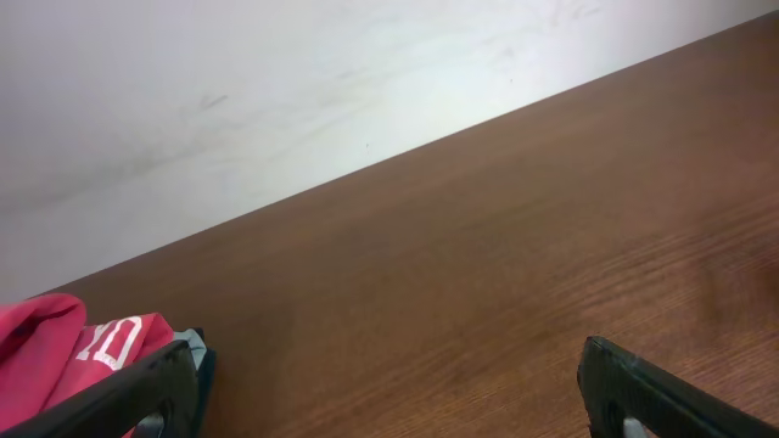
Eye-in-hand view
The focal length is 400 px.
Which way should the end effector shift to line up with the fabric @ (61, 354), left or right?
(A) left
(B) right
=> (A)
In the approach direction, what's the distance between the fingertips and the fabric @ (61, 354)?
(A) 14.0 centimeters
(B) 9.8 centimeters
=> (B)
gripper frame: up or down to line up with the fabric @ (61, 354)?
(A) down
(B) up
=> (A)
